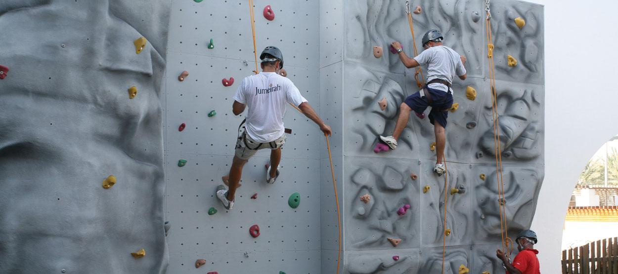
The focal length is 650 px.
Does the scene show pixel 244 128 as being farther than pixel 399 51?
No

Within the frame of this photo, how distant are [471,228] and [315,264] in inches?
62.7

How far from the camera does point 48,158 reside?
3562mm

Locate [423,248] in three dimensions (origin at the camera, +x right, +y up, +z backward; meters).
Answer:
(0.99, -0.96, -5.57)

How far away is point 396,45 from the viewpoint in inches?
216

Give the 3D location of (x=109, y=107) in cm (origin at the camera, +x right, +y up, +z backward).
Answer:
(-119, 17, -386)

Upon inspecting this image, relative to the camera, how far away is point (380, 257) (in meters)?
5.27

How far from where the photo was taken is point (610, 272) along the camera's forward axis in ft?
30.0

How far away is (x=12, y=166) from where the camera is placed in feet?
11.4

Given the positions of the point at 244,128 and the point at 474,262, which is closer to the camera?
the point at 244,128

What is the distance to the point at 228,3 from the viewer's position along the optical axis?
5117 millimetres

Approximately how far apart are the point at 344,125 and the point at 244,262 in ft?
4.37

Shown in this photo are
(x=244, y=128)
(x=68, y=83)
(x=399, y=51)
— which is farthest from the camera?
(x=399, y=51)

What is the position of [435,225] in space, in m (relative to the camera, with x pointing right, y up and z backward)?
(1.11, -0.77, -5.66)

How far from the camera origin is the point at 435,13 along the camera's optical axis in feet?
19.4

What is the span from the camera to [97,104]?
12.5 feet

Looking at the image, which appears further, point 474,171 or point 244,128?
point 474,171

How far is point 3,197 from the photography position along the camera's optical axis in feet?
11.3

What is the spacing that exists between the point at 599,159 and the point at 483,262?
36.1m

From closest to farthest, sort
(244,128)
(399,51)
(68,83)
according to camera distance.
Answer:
(68,83), (244,128), (399,51)

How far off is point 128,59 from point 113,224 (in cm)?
100

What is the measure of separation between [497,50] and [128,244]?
4.04 metres

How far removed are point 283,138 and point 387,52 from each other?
58.4 inches
